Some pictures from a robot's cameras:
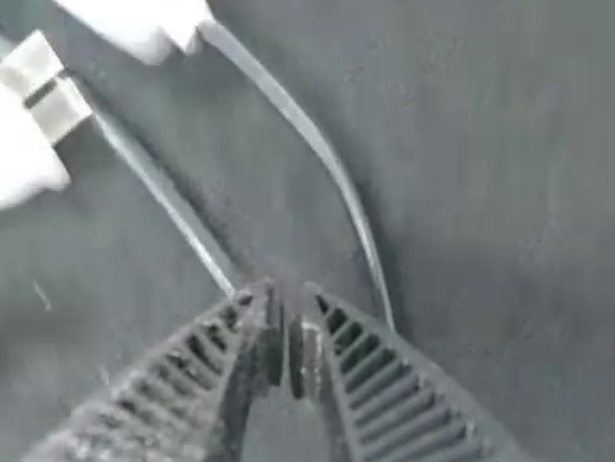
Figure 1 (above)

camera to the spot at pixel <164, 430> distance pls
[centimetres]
9.5 cm
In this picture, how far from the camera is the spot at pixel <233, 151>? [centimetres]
15.6 cm
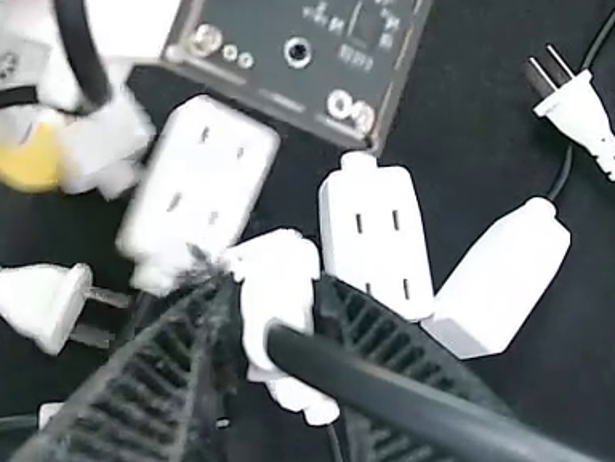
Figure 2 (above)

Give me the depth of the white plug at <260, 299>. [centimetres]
12.6 cm
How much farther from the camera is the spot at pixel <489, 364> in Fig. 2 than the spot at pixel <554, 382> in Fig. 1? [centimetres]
9.6 cm
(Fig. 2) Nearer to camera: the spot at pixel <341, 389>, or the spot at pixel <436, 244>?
The spot at pixel <341, 389>
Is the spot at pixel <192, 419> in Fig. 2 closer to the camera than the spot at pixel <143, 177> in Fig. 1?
Yep
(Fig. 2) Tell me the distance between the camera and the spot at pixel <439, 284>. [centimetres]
24.1 cm
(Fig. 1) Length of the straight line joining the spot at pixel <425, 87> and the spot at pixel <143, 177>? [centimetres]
6.3 cm
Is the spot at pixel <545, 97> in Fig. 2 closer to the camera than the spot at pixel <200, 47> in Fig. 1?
Nope
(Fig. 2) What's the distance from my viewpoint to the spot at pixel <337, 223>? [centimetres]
22.2 cm
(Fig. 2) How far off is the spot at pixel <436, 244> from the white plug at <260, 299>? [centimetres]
12.9 cm
